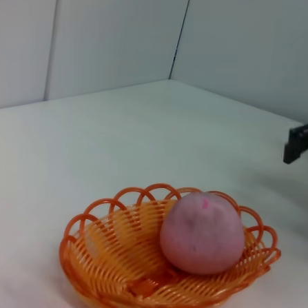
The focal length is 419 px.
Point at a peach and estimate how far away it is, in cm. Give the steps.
Position in the image: (203, 234)
Opposite edges: (160, 233), (244, 233)
Size in the image = 244 - 160 = 84 px
Real size: about 6.1 cm
Distance = focal length * real size / size in the image = 419 * 6.1 / 84 = 30.4 cm
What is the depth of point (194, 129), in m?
0.64
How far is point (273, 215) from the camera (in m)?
0.44
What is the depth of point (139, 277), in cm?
29.7
